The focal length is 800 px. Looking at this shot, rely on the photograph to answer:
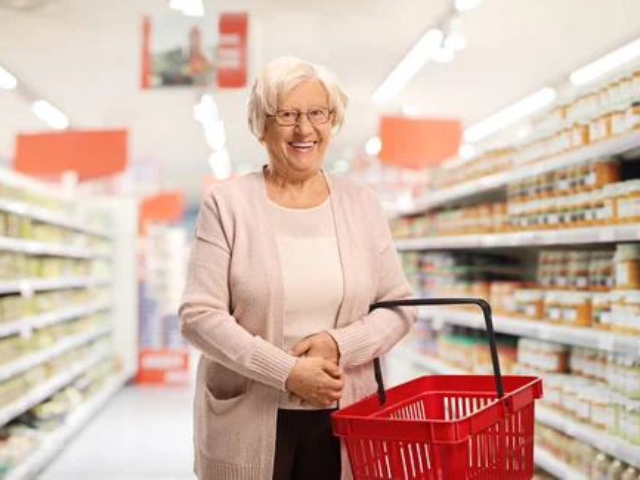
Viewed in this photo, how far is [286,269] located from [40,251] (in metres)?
4.92

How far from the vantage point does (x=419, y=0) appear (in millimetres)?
8073

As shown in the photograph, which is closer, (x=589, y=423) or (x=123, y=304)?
(x=589, y=423)

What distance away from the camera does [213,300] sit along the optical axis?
1.74 meters

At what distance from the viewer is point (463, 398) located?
1855 mm

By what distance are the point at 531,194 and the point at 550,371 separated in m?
0.91

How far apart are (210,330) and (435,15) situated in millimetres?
7476

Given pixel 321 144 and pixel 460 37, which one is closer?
pixel 321 144

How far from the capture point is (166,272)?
15.2 meters

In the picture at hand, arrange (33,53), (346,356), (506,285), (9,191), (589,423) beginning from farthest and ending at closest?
(33,53), (9,191), (506,285), (589,423), (346,356)

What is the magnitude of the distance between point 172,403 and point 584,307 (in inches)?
236

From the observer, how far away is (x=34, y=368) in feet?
20.3

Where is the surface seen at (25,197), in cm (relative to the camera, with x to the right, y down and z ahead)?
(-222, -32, 604)

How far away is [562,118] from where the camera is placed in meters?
3.93

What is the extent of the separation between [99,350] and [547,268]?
607 centimetres

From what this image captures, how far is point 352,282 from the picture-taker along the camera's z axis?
5.99 feet

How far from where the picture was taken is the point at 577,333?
3534 mm

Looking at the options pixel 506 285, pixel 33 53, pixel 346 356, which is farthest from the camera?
pixel 33 53

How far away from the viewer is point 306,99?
1.81m

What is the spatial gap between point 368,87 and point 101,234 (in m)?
4.72

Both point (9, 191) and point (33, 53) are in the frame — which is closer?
point (9, 191)

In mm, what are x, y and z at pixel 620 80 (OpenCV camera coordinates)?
(1262, -671, 3367)

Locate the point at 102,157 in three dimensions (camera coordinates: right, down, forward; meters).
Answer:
(-2.30, -0.88, 8.45)
